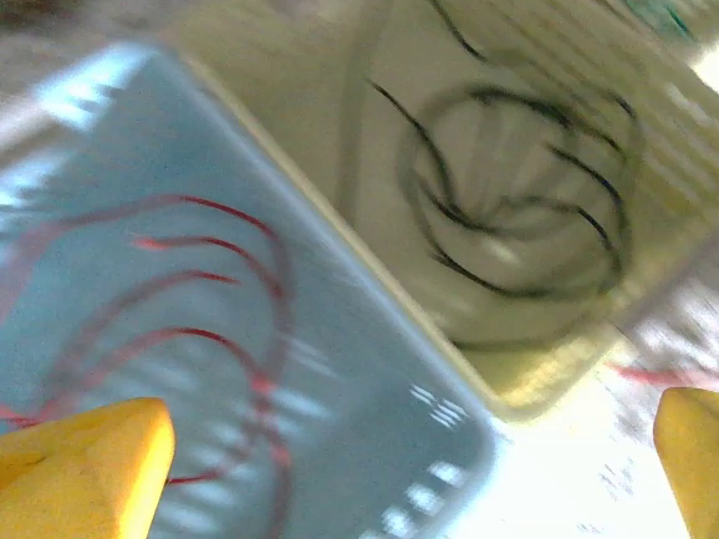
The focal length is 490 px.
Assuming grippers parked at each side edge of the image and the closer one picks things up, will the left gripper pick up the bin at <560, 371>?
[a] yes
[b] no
b
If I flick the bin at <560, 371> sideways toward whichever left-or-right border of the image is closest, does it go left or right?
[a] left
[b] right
b
